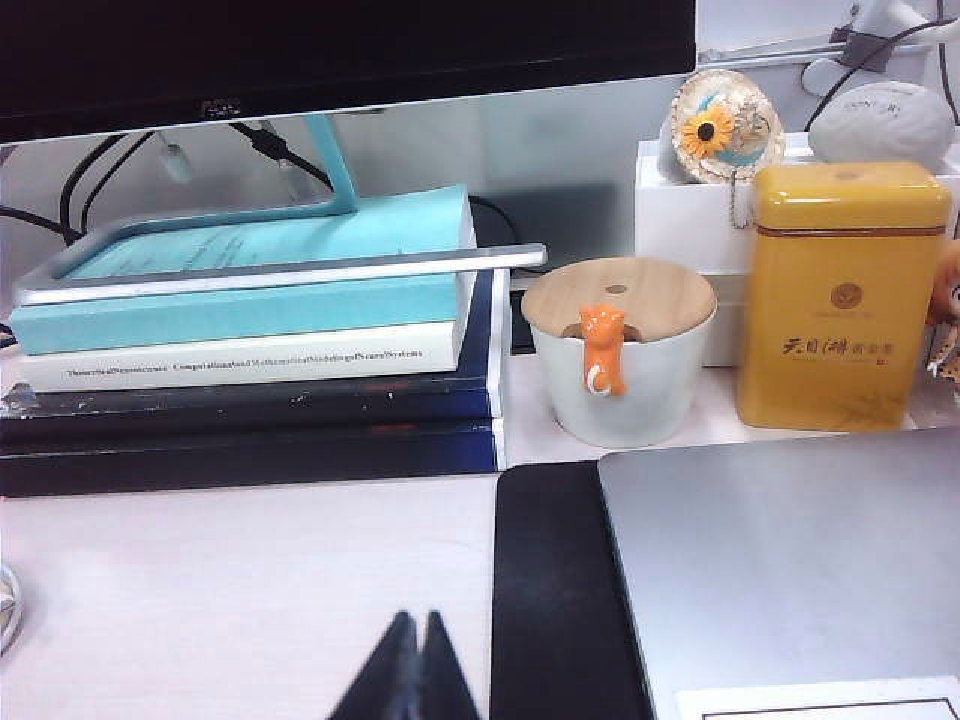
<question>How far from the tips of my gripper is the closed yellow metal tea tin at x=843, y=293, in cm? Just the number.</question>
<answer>31.3</answer>
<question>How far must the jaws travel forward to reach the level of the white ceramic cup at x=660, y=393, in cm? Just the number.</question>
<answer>23.4</answer>
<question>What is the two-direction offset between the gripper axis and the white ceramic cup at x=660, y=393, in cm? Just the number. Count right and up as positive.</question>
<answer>(9.4, -12.1)</answer>
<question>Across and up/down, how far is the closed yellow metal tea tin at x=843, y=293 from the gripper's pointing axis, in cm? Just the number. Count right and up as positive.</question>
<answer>(17.9, -6.8)</answer>
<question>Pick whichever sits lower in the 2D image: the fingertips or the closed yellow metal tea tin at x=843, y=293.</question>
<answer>the fingertips</answer>
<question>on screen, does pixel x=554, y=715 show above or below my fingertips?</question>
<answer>below</answer>
